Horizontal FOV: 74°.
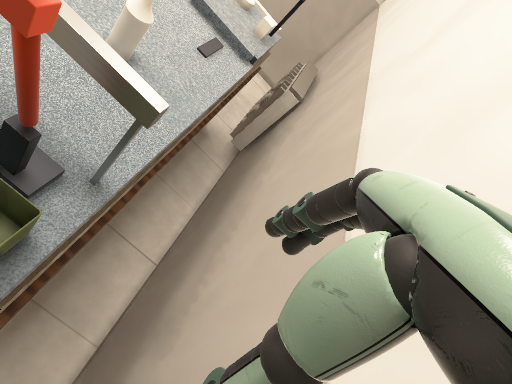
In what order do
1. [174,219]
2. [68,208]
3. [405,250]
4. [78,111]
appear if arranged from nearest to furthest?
[405,250]
[68,208]
[78,111]
[174,219]

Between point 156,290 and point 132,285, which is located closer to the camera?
point 156,290

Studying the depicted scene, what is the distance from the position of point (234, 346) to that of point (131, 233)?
122.6cm

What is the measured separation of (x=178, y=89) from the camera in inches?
44.03

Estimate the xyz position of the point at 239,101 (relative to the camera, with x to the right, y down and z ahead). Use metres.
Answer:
(-0.146, -0.801, 2.979)

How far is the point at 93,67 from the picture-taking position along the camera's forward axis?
0.567m

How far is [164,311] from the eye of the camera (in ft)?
3.474

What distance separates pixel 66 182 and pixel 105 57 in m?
0.300

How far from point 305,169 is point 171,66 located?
0.579 meters

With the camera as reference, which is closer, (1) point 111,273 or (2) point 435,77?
(2) point 435,77

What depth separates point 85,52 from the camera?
55.5cm

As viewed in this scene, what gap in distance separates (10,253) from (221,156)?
1.905 m

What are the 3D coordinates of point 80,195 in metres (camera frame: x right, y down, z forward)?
(-0.376, 0.008, 0.722)

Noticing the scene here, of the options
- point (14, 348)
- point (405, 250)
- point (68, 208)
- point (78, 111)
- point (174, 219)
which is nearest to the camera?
point (405, 250)

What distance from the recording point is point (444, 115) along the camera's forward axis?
66.6 cm

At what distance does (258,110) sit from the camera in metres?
2.207

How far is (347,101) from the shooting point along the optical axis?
1.290 metres

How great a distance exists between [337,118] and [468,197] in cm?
119.6

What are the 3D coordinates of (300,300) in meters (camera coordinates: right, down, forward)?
(0.011, 0.027, 0.082)

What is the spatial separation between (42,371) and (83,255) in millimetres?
457

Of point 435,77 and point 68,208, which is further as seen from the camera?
point 435,77

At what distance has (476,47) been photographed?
79.0 centimetres

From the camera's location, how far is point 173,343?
82.2 cm
